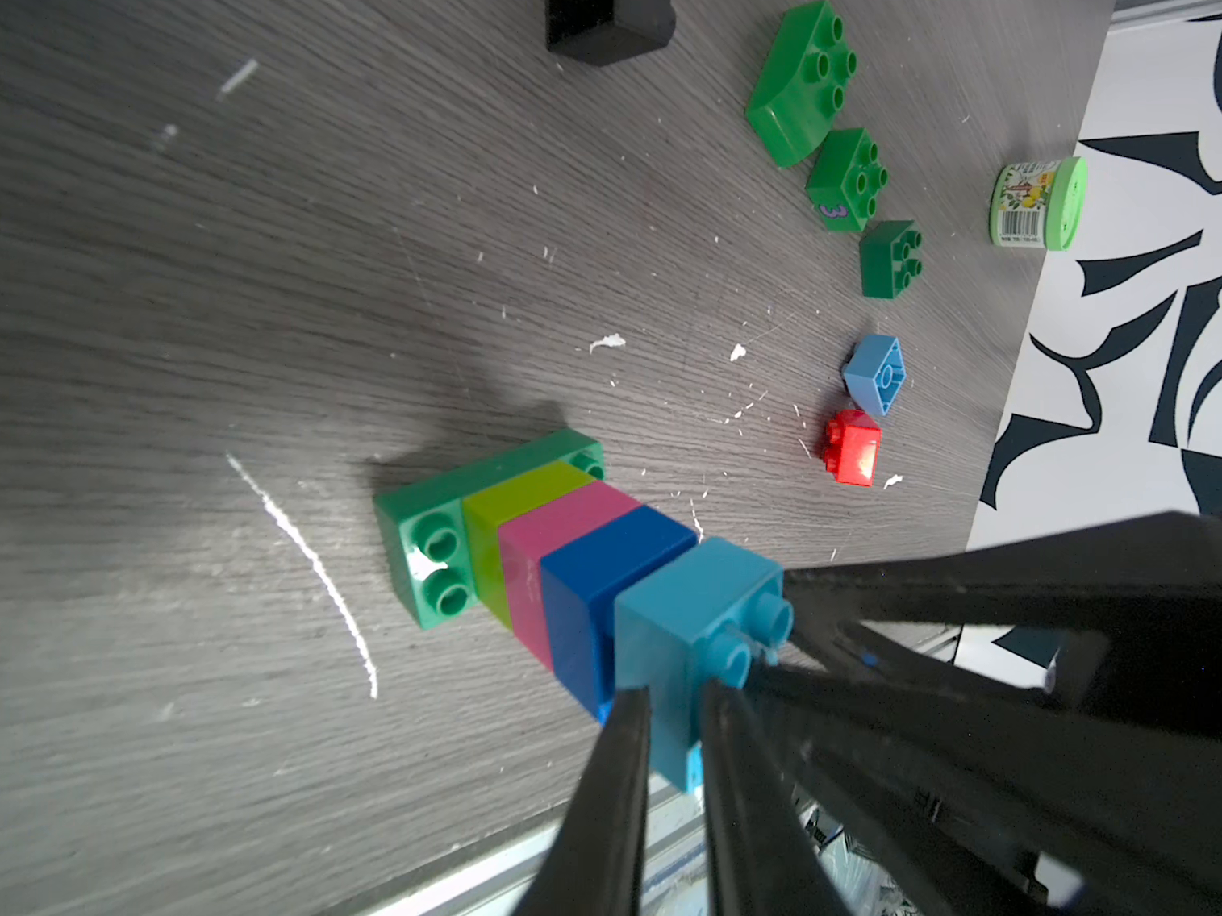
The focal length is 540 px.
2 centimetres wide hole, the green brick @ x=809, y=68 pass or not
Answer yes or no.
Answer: no
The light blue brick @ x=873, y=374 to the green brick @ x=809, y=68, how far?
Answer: The 3D distance between the light blue brick @ x=873, y=374 and the green brick @ x=809, y=68 comes to 15.3 centimetres.
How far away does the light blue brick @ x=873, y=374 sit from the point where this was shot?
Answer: From where the picture was taken, the light blue brick @ x=873, y=374 is about 30.3 centimetres away.
